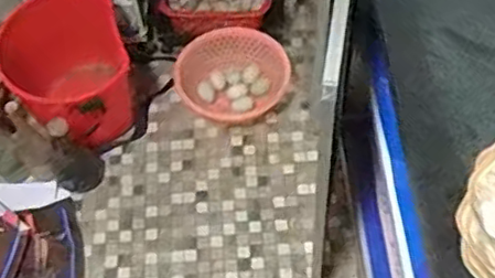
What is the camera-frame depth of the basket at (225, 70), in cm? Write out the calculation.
Opposite edges: (172, 76), (292, 76)
Physical size parallel to the image plane ≈ 29.6 cm
Apparent size = 292 - 172 = 120 px
Focal length ≈ 690 px
Depth = focal length · physical size / apparent size = 690 · 29.6 / 120 = 170.2 cm
